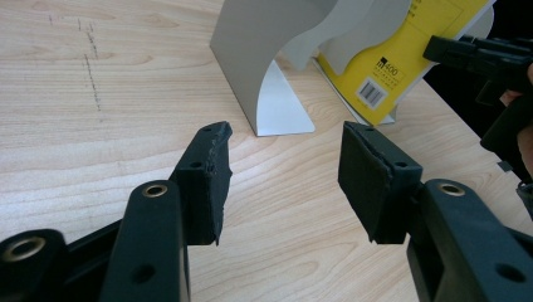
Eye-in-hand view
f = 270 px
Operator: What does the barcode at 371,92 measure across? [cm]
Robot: approximately 3.1 cm
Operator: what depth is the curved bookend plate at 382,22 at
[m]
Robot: approximately 0.323 m
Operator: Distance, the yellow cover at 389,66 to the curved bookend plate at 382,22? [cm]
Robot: approximately 5.2 cm
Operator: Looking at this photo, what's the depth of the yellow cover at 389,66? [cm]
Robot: approximately 33.2 cm
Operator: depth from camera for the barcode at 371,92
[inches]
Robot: approximately 14.0 in
